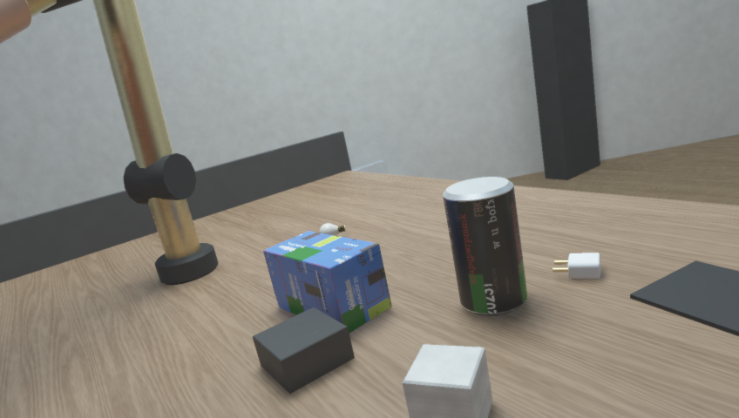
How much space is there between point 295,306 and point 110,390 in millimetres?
196

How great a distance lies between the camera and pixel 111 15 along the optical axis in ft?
2.21

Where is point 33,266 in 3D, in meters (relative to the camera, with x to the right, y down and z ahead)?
(-0.656, 0.111, 0.979)

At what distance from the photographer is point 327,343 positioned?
0.44 meters

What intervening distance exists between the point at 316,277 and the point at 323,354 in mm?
89

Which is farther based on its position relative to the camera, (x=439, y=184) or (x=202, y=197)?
(x=202, y=197)

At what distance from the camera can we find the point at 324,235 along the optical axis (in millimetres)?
581

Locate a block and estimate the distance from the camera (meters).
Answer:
(448, 383), 0.320 meters

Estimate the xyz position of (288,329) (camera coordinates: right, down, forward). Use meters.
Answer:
(-0.075, 0.111, 0.462)

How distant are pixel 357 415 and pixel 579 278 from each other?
0.27 meters

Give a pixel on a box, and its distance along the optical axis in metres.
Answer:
(329, 277), 0.483 metres

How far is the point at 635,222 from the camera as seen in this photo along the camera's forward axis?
0.63 metres

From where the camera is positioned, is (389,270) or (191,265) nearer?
(389,270)

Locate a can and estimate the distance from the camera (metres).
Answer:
[486,245], 0.454 metres

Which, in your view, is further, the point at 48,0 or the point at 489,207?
the point at 48,0

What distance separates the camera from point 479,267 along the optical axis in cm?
46.3

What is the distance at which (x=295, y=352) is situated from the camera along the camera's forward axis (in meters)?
0.42

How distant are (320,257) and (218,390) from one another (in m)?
0.15

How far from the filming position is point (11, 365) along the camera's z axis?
1.926ft

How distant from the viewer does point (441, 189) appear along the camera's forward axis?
0.97m
